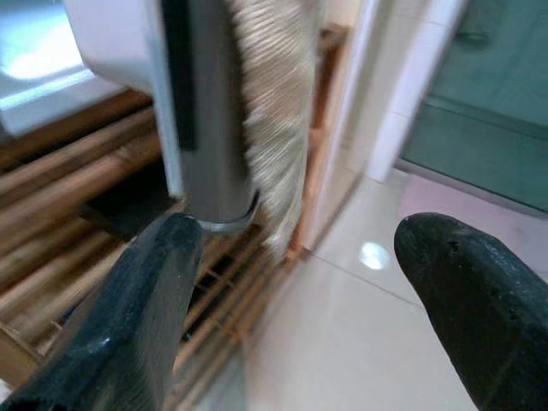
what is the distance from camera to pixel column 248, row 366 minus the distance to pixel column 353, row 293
-14.2 cm
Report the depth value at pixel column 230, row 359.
78.1 cm
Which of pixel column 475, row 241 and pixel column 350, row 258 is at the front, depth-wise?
pixel column 475, row 241
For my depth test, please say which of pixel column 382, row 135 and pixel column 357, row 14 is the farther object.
pixel column 382, row 135
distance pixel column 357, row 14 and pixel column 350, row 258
65.0 cm
